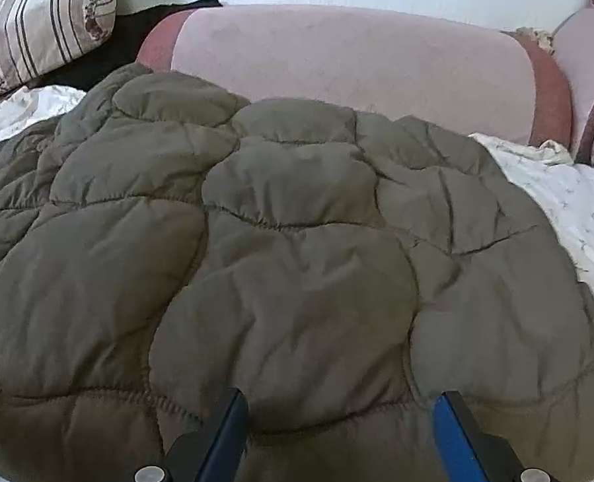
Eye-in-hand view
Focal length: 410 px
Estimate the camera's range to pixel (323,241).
17.9 cm
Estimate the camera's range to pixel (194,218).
18.1 cm
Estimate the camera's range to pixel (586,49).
61.5 cm
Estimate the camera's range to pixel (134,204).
18.0 cm
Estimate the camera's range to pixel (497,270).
18.7 cm
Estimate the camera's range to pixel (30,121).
63.2 cm
